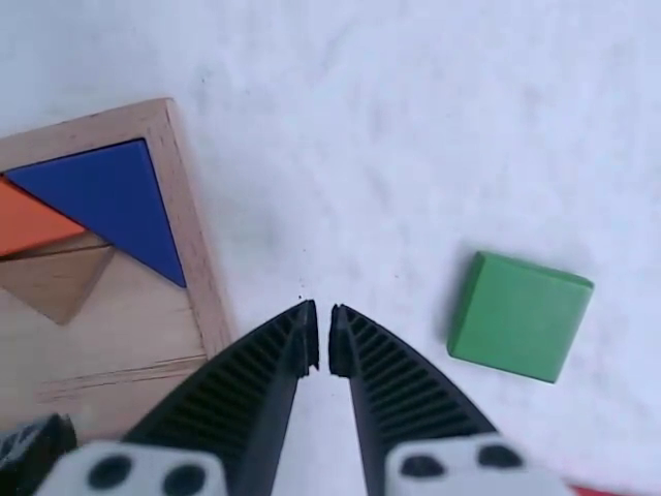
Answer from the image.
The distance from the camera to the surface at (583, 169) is 14.3 cm.
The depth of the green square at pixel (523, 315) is 14.6 cm.
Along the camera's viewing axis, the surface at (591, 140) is 14.1 cm out.
